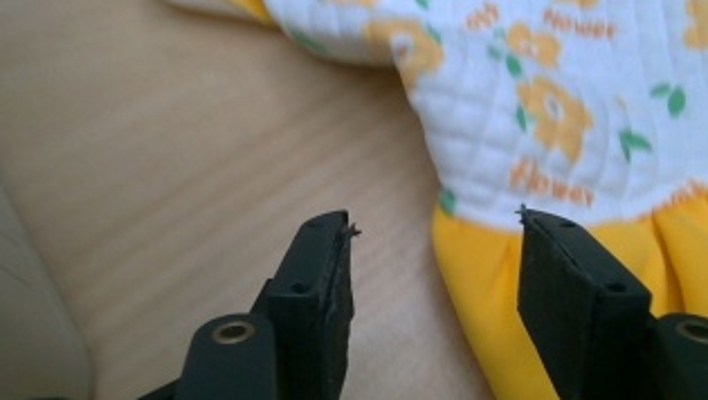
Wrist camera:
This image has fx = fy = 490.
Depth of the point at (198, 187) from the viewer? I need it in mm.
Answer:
That's 174 mm.
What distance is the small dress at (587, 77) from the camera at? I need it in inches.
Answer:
It's roughly 7.0 in from the lens.
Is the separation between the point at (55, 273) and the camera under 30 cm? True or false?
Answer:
True
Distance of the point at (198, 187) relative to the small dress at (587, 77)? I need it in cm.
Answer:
It comes to 14.7 cm.
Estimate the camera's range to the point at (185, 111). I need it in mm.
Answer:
About 192 mm from the camera.
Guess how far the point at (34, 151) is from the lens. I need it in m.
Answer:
I'd say 0.184 m.
